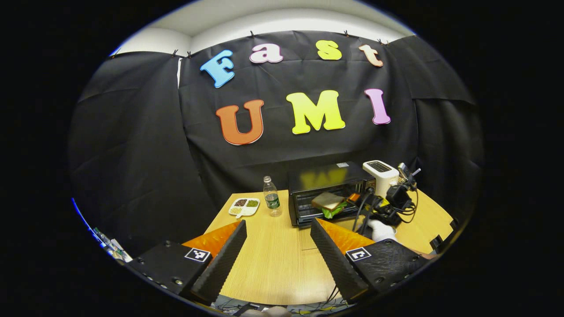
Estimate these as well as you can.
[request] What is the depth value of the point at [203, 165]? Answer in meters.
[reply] 0.928 meters, roughly.
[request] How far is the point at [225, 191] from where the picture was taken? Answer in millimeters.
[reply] Roughly 1001 millimeters.
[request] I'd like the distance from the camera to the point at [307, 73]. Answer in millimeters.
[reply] Maybe 749 millimeters.
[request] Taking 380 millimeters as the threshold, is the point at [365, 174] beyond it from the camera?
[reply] Yes
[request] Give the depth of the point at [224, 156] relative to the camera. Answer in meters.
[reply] 0.912 meters, roughly.
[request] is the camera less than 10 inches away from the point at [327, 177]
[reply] No
